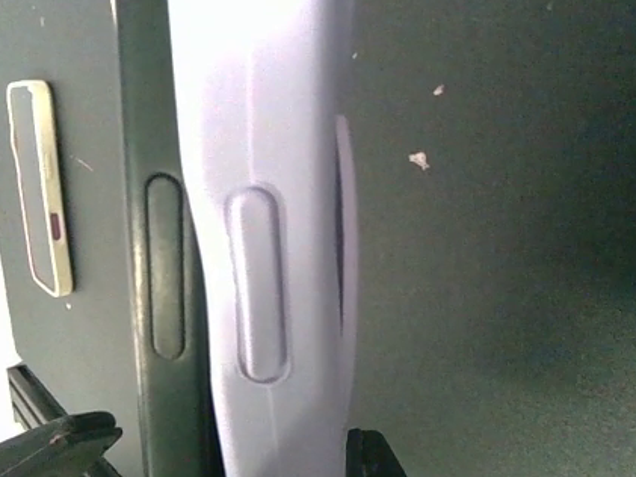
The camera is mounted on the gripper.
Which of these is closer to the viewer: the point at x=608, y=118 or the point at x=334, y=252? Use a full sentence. In the depth comparison of the point at x=608, y=118 and the point at x=334, y=252, the closer one is the point at x=334, y=252.
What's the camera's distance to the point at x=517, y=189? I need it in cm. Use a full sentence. The range from the camera to the point at x=517, y=189 is 13.1 cm.
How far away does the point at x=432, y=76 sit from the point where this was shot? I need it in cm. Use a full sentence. From the viewpoint of this photo, the point at x=432, y=76 is 14.4 cm away.
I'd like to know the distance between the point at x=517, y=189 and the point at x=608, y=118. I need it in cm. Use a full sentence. The direct distance between the point at x=517, y=189 and the point at x=608, y=118 works out to 2.4 cm.
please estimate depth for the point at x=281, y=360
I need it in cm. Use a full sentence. The point at x=281, y=360 lies at roughly 5.3 cm from the camera.
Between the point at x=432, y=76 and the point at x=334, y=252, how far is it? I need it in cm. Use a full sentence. Measured in 3D, the distance from the point at x=334, y=252 to the point at x=432, y=76 is 10.4 cm.
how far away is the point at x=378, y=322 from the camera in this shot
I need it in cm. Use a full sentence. The camera is separated from the point at x=378, y=322 by 17.2 cm.
